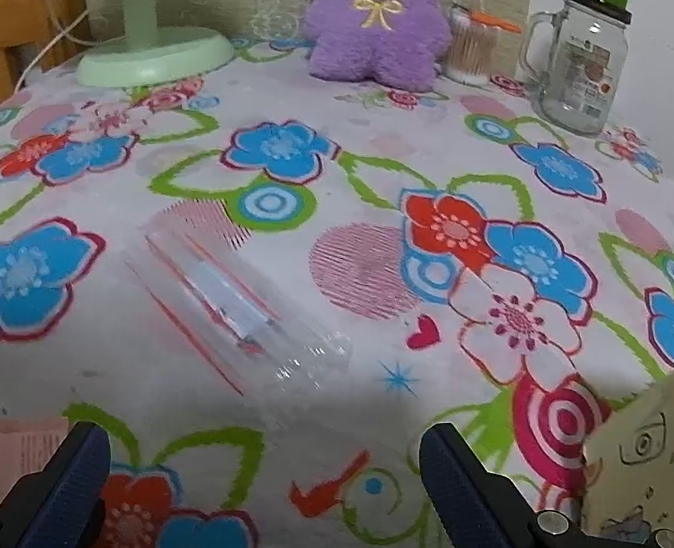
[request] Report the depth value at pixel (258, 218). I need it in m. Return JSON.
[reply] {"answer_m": 0.232}
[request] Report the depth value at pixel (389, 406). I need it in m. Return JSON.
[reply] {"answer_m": 0.160}
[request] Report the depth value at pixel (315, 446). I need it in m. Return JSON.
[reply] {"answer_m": 0.145}
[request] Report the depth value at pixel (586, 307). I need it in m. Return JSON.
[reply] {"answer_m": 0.212}
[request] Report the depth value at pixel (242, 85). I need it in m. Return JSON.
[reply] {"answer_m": 0.372}
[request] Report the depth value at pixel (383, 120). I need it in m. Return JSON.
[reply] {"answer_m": 0.338}
